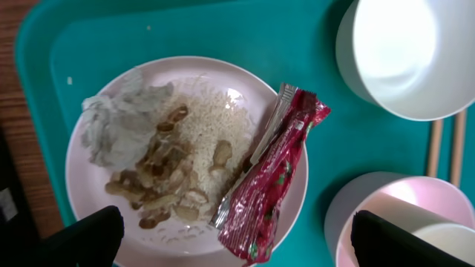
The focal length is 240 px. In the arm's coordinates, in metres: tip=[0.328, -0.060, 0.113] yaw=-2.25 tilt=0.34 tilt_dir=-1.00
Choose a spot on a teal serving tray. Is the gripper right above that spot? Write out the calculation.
Teal serving tray: pixel (87, 38)
Where the gripper would land: (223, 161)
Gap right in the image ≈ -0.102 m
Gap up in the image ≈ 0.093 m
Image right, in the arm's axes = (cos(yaw), sin(yaw)) = (cos(-2.25), sin(-2.25)) = (-0.628, -0.778)
Image up, in the arm's axes = (-sin(yaw), cos(yaw)) = (0.778, -0.628)
Move = gap right · image right + gap up · image up = -0.102 · (-0.628, -0.778) + 0.093 · (0.778, -0.628) = (0.136, 0.021) m
Target = tip + move = (0.328, -0.060) + (0.136, 0.021) = (0.464, -0.039) m
Length of the move = √(0.136² + 0.021²) = 0.138 m
Lined up (within 0.02 m)? 0.138 ≥ 0.02, so no
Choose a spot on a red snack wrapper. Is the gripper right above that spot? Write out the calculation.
Red snack wrapper: pixel (246, 236)
Where the gripper would land: (223, 161)
Gap right in the image ≈ 0.015 m
Gap up in the image ≈ -0.047 m
Image right, in the arm's axes = (cos(yaw), sin(yaw)) = (cos(-2.25), sin(-2.25)) = (-0.628, -0.778)
Image up, in the arm's axes = (-sin(yaw), cos(yaw)) = (0.778, -0.628)
Move = gap right · image right + gap up · image up = 0.015 · (-0.628, -0.778) + (-0.047) · (0.778, -0.628) = (-0.046, 0.018) m
Target = tip + move = (0.328, -0.060) + (-0.046, 0.018) = (0.282, -0.042) m
Length of the move = √((-0.046)² + 0.018²) = 0.049 m
Lined up (within 0.02 m)? 0.049 ≥ 0.02, so no
